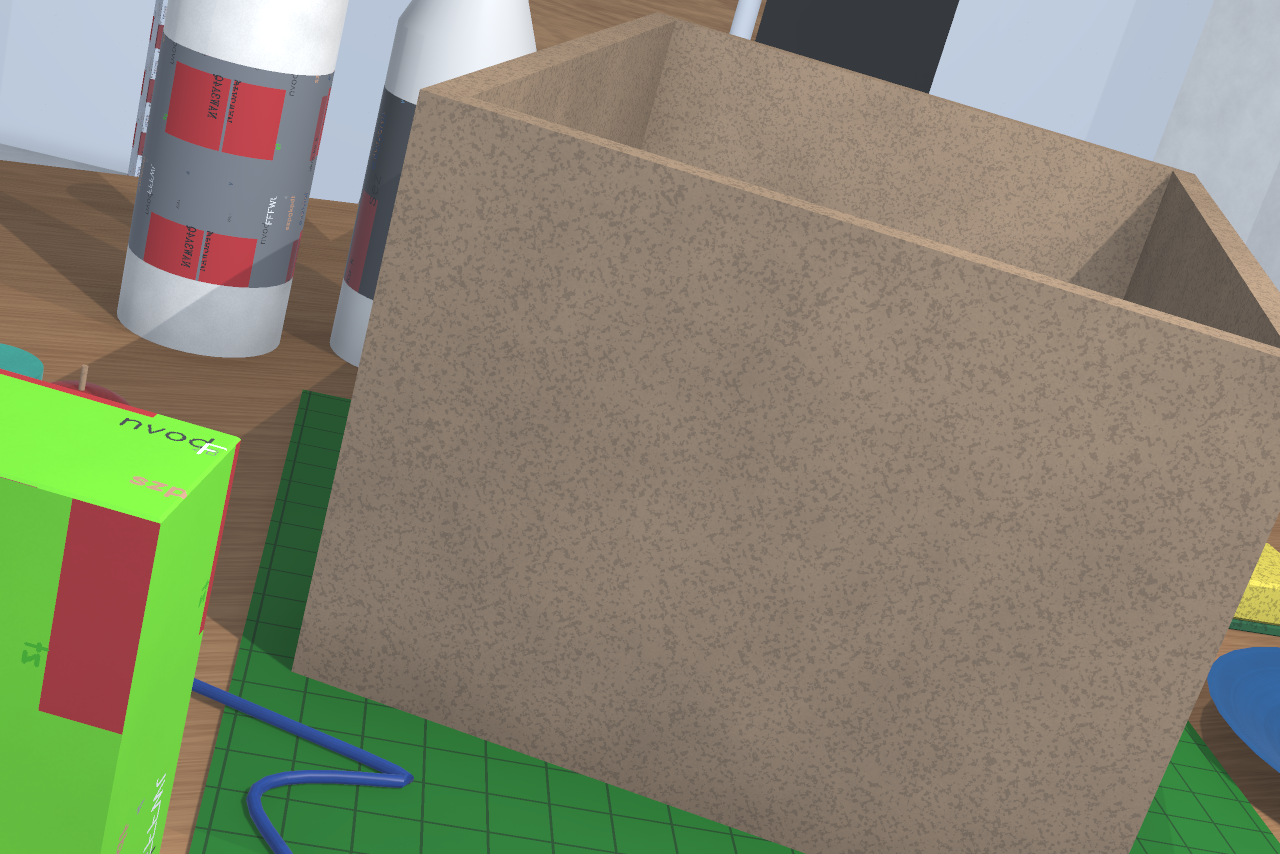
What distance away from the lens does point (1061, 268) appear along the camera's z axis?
2.935 ft

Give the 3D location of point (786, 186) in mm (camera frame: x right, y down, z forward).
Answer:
(80, -132, 911)

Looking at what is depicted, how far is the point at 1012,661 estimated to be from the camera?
55.4cm

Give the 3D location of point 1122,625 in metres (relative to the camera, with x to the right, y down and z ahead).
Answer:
(0.157, 0.065, 0.543)

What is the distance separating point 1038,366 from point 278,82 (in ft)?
1.51

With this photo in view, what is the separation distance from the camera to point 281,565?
685 mm

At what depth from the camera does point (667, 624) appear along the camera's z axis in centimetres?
57.6

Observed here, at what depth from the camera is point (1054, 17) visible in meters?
3.40

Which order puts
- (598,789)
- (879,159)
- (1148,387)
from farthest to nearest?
1. (879,159)
2. (598,789)
3. (1148,387)

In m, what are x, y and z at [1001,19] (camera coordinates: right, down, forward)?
(0.736, -0.829, 3.388)

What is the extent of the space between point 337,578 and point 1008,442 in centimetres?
24.0

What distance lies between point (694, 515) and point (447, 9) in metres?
0.40

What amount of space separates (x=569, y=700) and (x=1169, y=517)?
21.5 cm

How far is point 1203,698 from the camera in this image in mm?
812

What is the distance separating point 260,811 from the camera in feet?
1.72

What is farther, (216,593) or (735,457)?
(216,593)

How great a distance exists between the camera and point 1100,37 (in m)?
3.42

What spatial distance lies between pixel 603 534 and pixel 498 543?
0.04 meters

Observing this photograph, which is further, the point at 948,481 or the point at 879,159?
the point at 879,159

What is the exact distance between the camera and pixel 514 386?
22.08 inches

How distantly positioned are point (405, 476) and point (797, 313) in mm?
150

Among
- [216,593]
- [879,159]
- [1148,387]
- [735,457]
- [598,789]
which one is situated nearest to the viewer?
[1148,387]
